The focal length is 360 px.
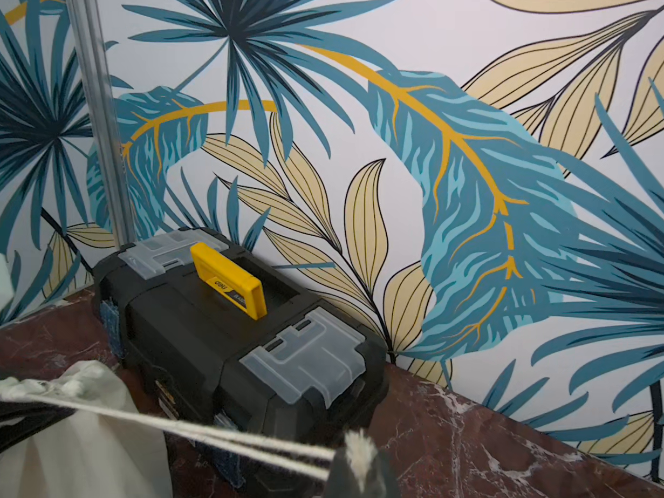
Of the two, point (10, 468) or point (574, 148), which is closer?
point (10, 468)

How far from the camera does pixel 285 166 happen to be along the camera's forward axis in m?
0.641

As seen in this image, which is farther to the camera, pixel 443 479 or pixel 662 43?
pixel 443 479

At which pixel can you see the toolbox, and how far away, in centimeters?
(243,333), 43.8 centimeters

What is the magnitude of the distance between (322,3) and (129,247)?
0.432 m

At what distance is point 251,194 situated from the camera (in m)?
0.696

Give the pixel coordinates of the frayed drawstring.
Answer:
(214, 435)

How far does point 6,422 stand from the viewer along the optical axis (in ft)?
0.735

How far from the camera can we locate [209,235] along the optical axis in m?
0.618

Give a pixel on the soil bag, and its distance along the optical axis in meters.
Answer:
[75, 475], 0.251 meters

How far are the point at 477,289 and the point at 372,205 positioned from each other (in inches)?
8.26

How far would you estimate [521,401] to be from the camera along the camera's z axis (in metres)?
0.592

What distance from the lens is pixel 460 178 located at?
518 mm

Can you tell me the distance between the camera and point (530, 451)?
54.0 cm

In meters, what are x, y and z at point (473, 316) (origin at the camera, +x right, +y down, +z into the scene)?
(0.235, 0.103, 0.579)

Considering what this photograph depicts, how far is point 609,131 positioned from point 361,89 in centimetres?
32.7

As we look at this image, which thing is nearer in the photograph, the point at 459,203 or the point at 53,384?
the point at 53,384

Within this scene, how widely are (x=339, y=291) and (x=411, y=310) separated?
14.0 centimetres

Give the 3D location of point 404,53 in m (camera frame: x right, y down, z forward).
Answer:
(0.101, -0.247, 0.495)

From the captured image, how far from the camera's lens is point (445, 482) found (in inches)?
19.37
